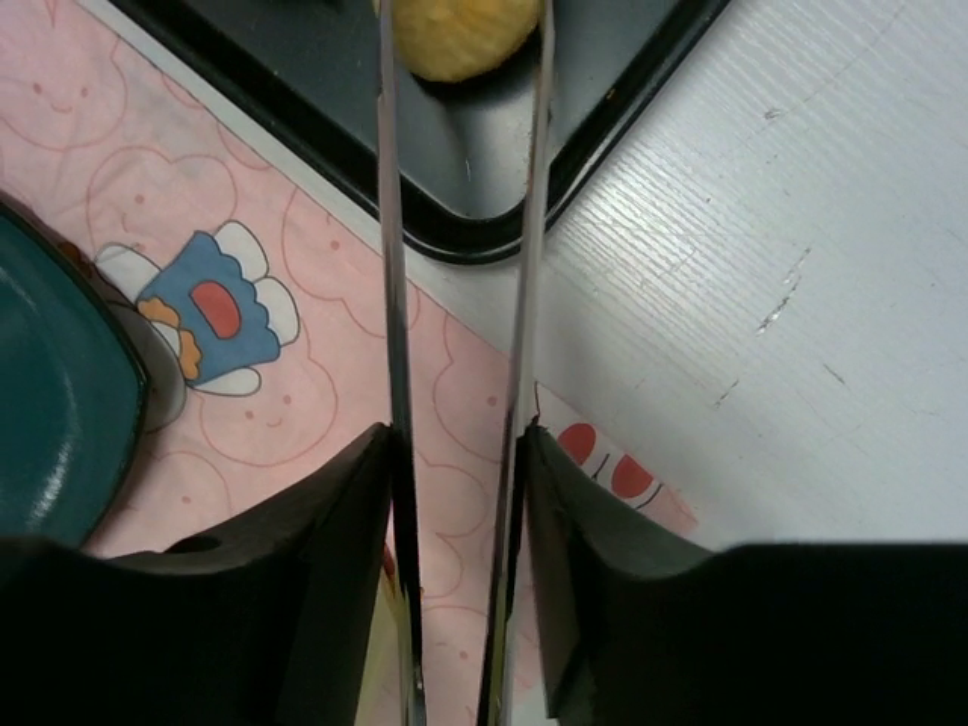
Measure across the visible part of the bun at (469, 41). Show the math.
Physical span ≈ 4.5 cm
Endpoints: (394, 41), (525, 41)
Span in the image = 525 - 394 = 131 px
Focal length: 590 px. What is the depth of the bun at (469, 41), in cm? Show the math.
Distance = focal length · physical span / span in the image = 590 · 4.5 / 131 = 20.3 cm
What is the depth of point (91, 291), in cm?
24.0
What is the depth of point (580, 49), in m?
0.210
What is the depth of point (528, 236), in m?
0.220
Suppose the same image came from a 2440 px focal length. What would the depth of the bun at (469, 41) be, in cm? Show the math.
Distance = focal length · physical span / span in the image = 2440 · 4.5 / 131 = 83.8 cm
